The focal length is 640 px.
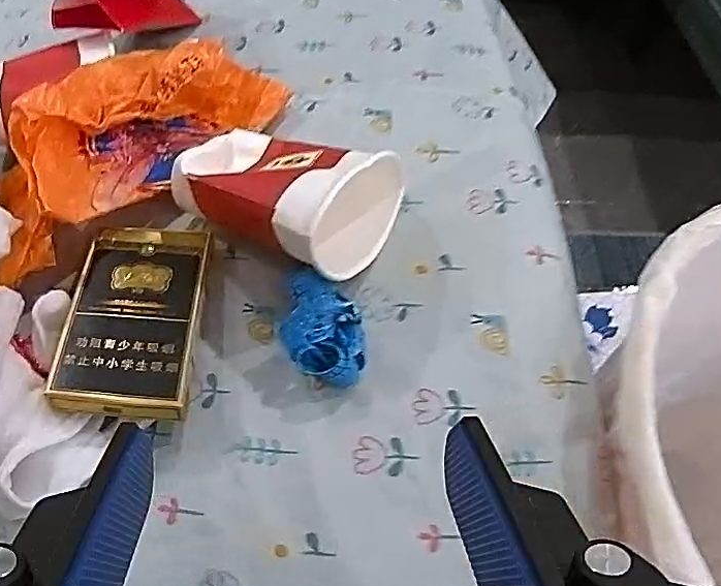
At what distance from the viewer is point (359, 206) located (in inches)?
10.25

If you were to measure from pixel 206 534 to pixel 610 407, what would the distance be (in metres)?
0.158

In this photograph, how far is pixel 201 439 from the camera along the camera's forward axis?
239 millimetres

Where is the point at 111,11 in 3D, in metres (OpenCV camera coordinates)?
(-0.140, -0.161, 0.322)

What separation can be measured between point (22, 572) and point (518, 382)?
209mm

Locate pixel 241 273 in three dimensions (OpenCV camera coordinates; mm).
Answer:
(-53, -9, 282)

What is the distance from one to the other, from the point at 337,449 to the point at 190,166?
130mm

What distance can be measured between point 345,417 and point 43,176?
0.538ft

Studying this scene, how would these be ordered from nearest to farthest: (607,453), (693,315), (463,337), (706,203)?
(607,453) < (463,337) < (693,315) < (706,203)

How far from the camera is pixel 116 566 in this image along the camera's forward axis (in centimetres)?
9.2

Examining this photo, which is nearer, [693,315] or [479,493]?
[479,493]

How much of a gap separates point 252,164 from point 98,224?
0.079 m

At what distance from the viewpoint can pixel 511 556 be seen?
8.7 centimetres

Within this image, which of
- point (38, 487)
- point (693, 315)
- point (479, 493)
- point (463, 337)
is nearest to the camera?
point (479, 493)

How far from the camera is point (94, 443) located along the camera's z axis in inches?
8.91

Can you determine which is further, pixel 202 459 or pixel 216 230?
pixel 216 230

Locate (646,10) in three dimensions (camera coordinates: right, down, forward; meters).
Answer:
(0.580, -0.551, 1.098)

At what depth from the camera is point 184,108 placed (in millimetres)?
316

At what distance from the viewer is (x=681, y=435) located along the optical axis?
1.372ft

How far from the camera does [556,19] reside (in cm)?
112.2

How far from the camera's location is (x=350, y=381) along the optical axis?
0.249 meters

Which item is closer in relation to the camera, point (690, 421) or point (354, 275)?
point (354, 275)

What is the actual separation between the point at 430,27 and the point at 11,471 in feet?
1.124
